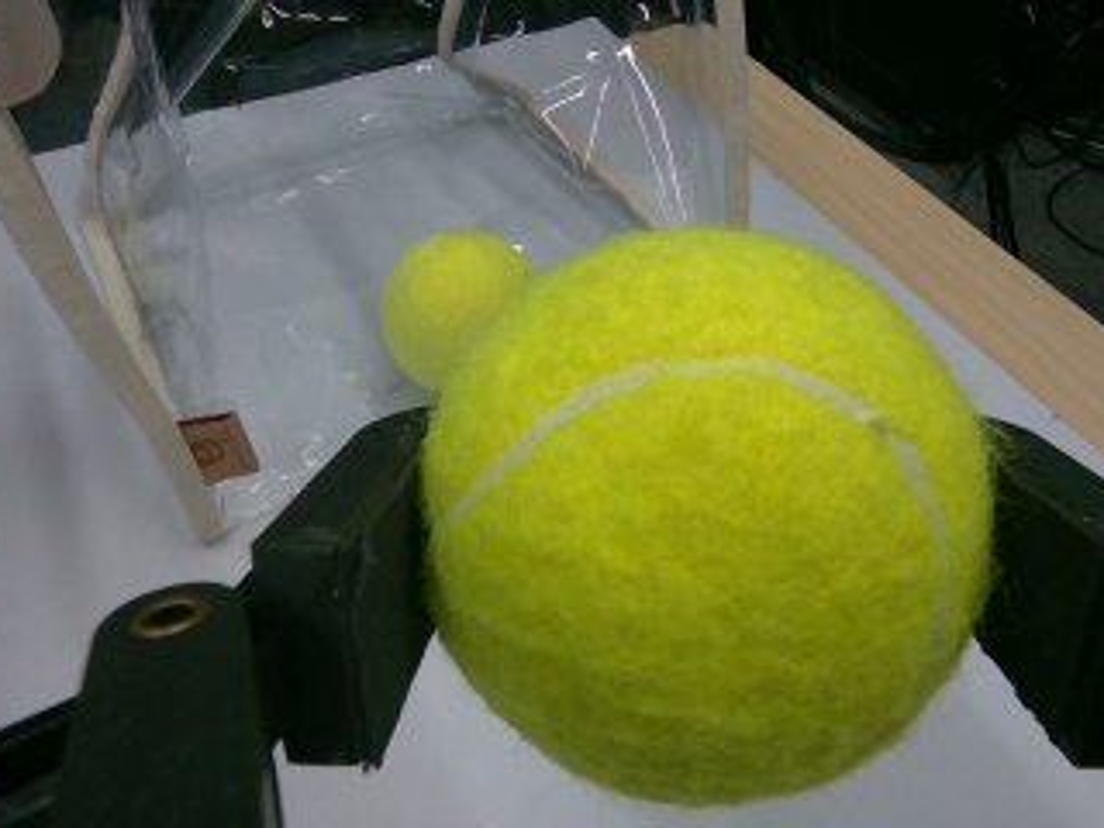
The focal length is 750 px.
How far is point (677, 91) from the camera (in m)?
0.480
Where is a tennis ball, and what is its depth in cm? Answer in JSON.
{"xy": [464, 270], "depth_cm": 27.9}
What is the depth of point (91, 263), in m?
0.357
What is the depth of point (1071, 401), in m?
0.371
